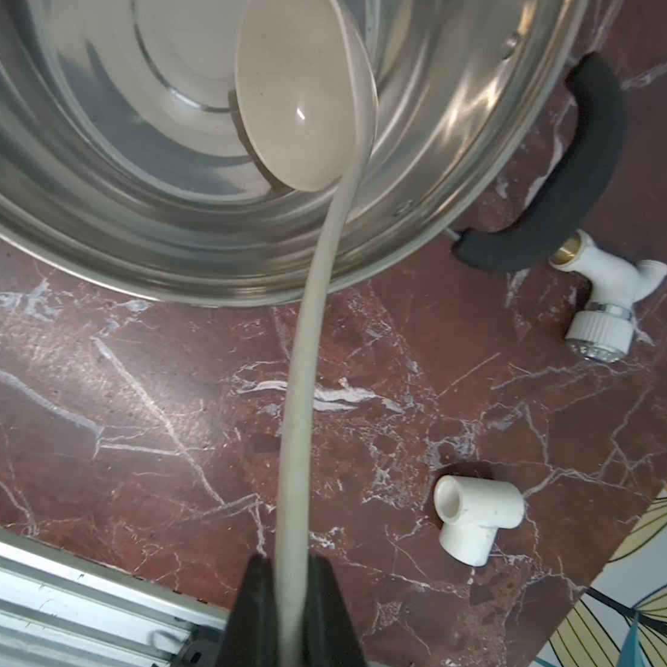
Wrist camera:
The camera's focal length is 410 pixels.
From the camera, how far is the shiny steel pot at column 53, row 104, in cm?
21.4 centimetres
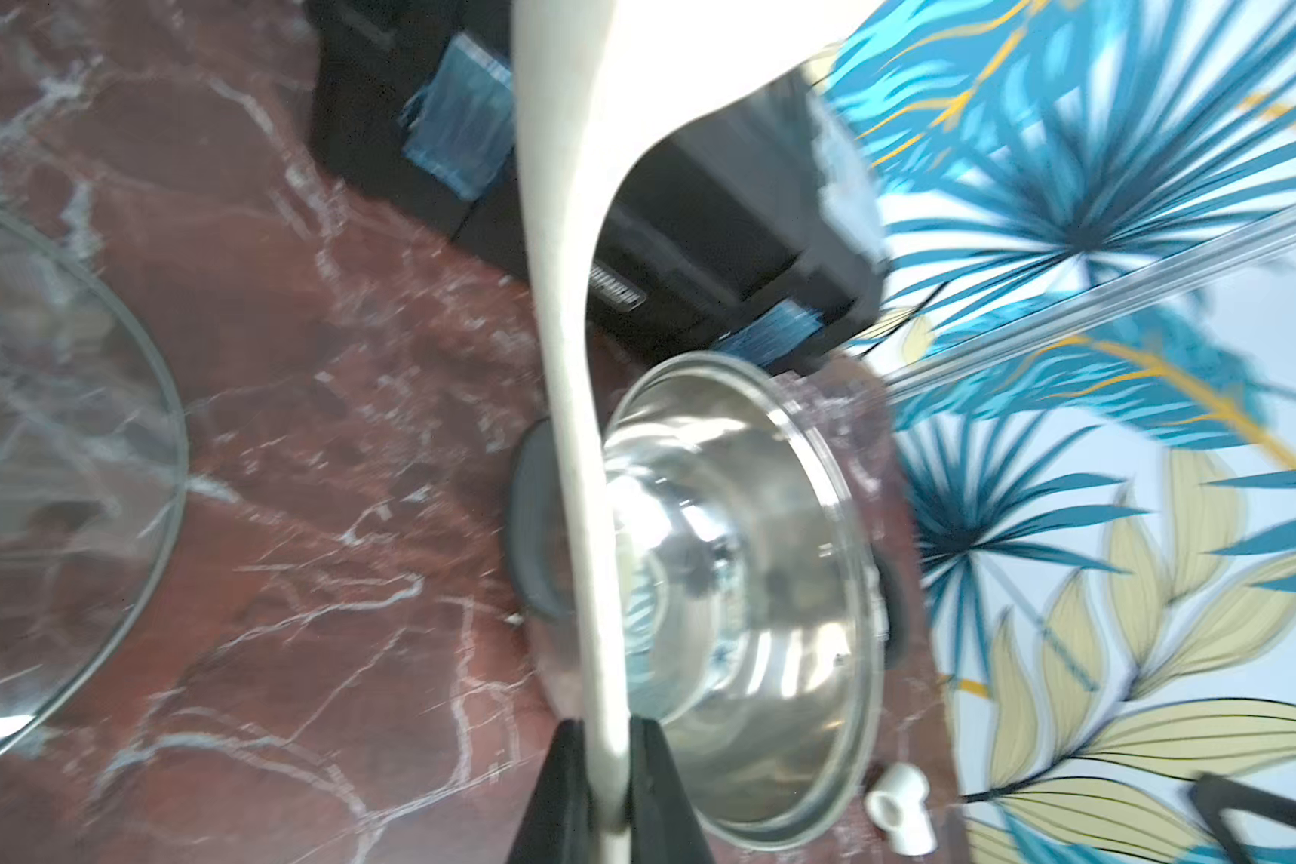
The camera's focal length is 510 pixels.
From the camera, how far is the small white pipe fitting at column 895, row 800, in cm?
48.0 centimetres
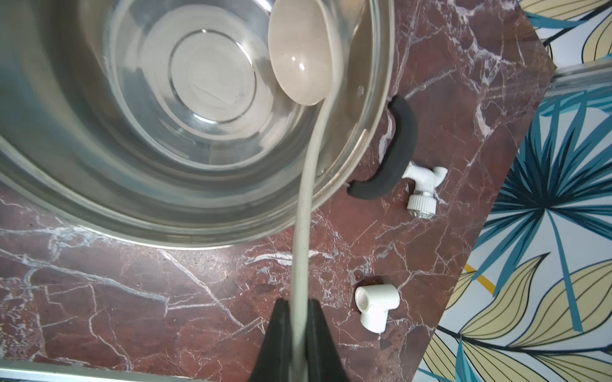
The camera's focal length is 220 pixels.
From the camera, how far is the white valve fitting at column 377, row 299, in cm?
32.0 centimetres
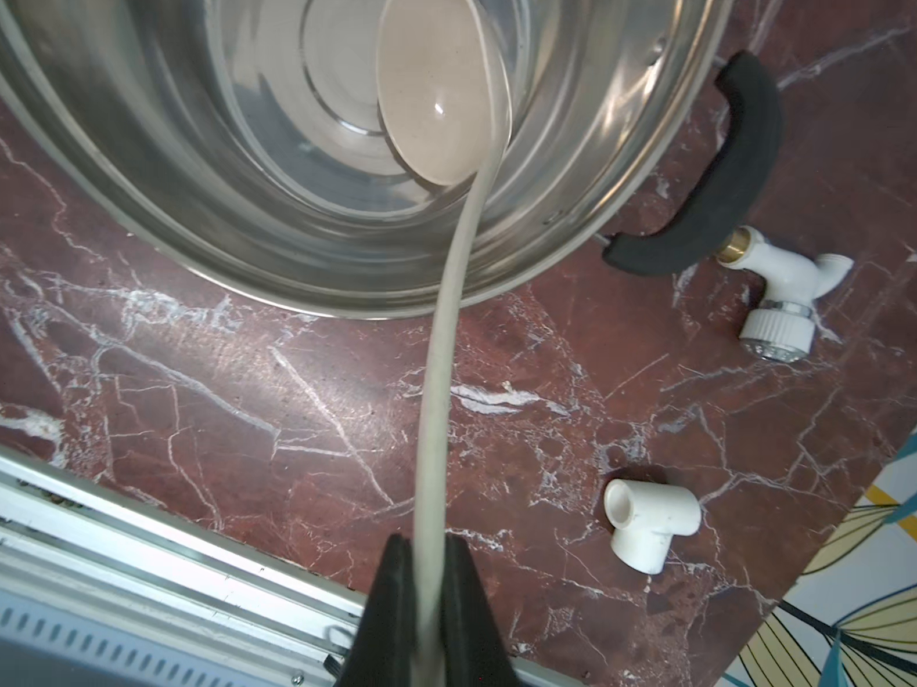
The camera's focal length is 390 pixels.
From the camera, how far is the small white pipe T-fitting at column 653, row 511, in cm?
29.3 centimetres
